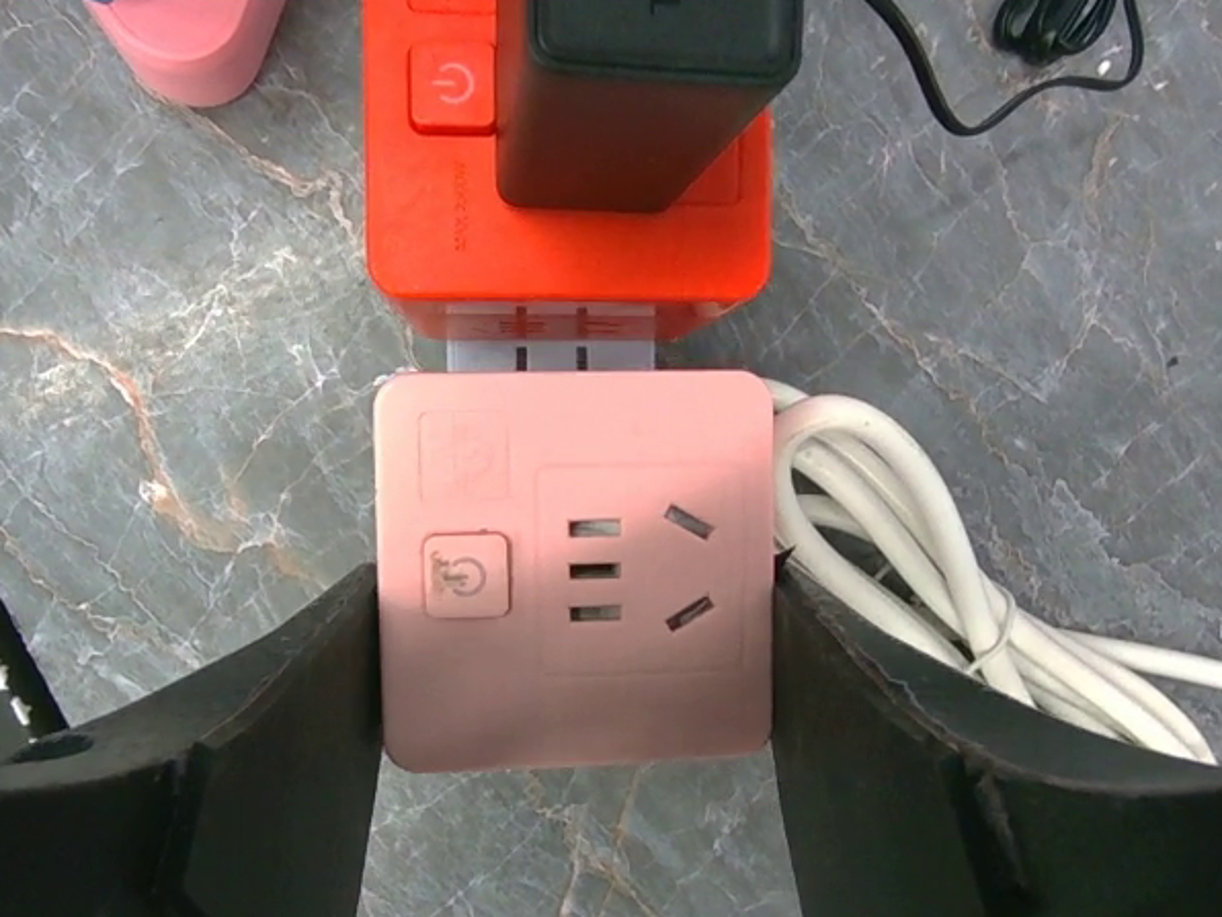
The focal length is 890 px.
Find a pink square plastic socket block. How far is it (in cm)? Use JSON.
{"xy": [571, 483], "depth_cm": 12.9}
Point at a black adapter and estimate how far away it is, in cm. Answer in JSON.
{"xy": [644, 68], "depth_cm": 8.0}
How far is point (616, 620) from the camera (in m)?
0.131
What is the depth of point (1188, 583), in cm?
23.2
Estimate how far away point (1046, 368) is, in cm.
22.5
